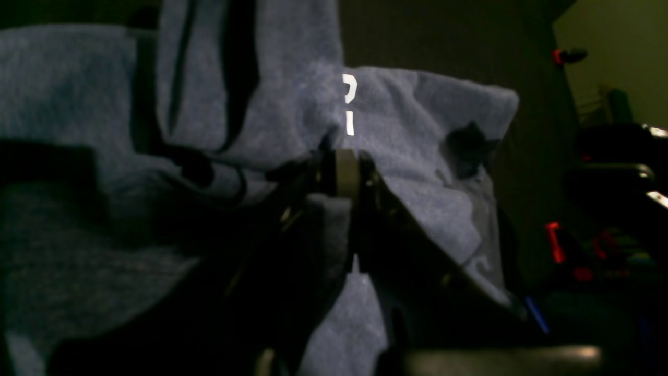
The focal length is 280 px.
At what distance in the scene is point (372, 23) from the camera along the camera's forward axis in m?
0.229

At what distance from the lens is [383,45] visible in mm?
232

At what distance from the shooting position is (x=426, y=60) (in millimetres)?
267

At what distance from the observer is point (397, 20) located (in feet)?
0.824

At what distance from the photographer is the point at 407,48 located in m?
0.252

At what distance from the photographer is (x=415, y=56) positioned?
25.7cm

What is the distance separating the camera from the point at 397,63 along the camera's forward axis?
0.779 ft
